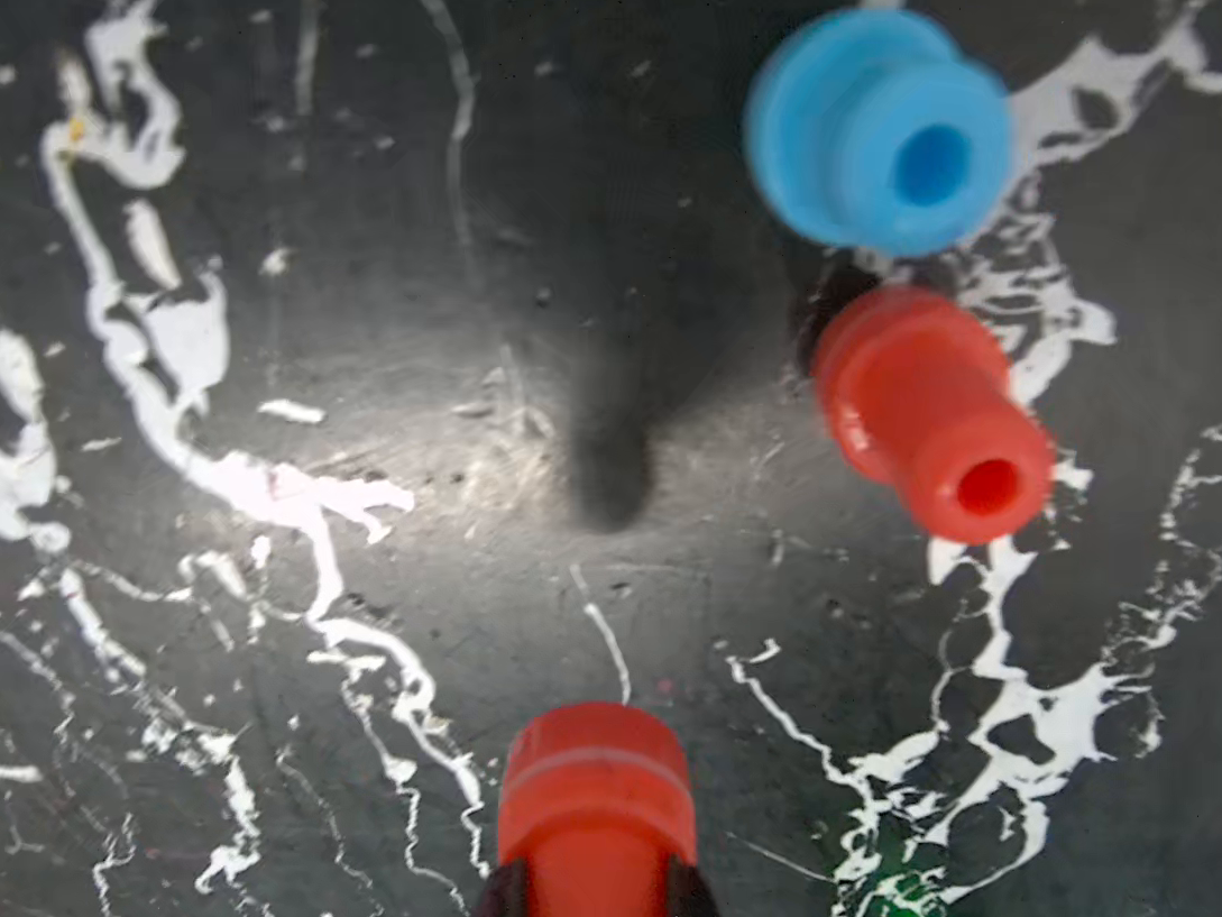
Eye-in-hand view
What's the range from the camera to the narrow red barrel at (593, 795)?
A: 33.9 cm
B: 17.5 cm
C: 65.8 cm
D: 9.0 cm
Answer:
D
How much does the red cap at (929, 425) measure along its longest side?
A: 1.9 cm
B: 16.9 cm
C: 3.9 cm
D: 8.1 cm
Answer:
C
How far from the camera would you say the red cap at (929, 425) is?
A: 9.4 cm
B: 4.5 cm
C: 2.2 cm
Answer:
A
For the red cap at (929, 425), is its width over 5.7 cm?
A: Yes
B: No
Answer:
B
